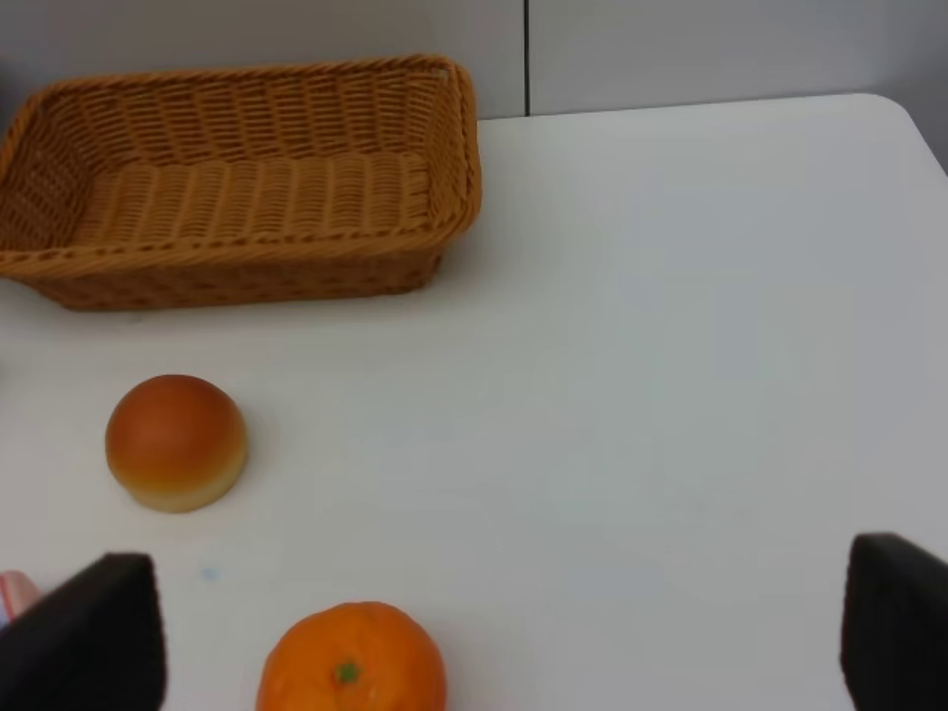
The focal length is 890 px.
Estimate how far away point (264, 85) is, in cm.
61.1
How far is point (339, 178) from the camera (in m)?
0.630
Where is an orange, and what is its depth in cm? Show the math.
Location: (353, 658)
Endpoints: (268, 656), (440, 656)
Size in pixels = 440 - 268 = 172 px
True size ≈ 6.5 cm
Distance = focal length × true size / size in pixels = 890 × 6.5 / 172 = 33.6 cm
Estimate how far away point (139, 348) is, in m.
0.537
